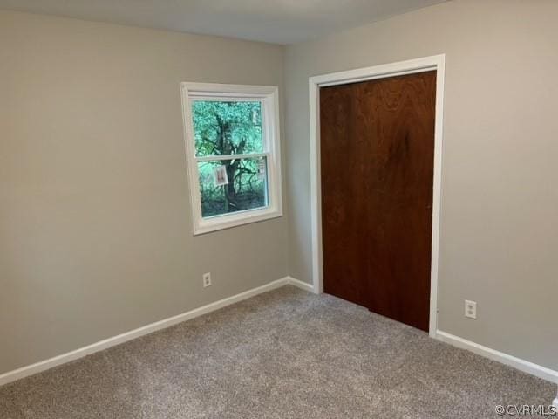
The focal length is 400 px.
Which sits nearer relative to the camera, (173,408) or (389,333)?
(173,408)

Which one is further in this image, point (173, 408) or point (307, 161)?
point (307, 161)

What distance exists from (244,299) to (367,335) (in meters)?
1.17

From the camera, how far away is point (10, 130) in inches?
91.8

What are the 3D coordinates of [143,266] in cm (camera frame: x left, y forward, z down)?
(101, 297, 43)

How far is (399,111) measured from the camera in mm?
2799

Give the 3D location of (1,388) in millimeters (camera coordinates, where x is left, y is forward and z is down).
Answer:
(1695, 2432, 1094)

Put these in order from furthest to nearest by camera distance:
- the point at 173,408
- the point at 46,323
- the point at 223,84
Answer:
the point at 223,84 → the point at 46,323 → the point at 173,408

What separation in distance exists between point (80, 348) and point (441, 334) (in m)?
2.51

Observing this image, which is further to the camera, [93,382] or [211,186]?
[211,186]

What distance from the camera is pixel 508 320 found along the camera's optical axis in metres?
2.44

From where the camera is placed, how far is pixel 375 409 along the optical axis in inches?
84.4

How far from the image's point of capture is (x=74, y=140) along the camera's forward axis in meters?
2.55

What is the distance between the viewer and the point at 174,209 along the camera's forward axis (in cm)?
307

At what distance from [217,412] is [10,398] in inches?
49.5

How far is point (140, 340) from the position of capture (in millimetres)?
2945

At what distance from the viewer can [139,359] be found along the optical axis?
8.87ft

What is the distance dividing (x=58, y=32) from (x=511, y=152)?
2769 mm

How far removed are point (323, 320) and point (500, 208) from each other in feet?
5.02

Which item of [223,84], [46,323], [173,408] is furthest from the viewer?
[223,84]

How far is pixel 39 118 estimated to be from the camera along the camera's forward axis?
2.42 meters

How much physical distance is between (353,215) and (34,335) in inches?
95.5

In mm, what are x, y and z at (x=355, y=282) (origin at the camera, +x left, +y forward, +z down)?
(-651, 3396, 621)
